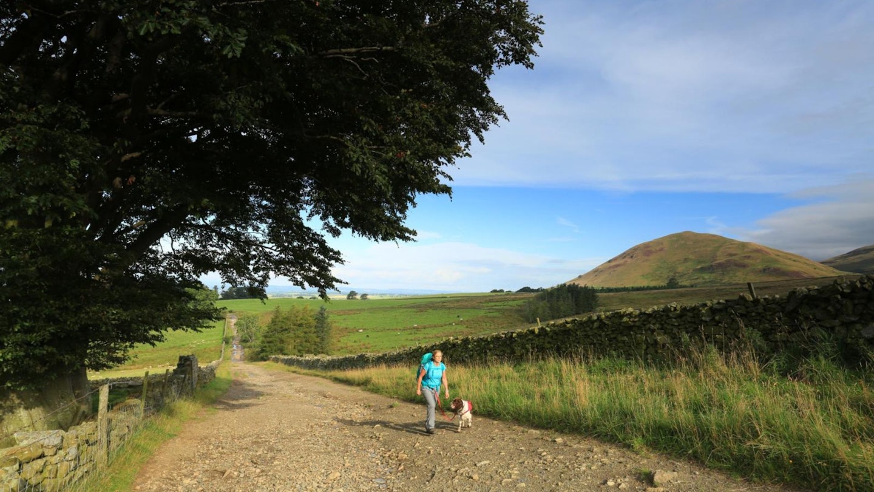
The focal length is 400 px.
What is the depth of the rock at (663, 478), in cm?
477.0
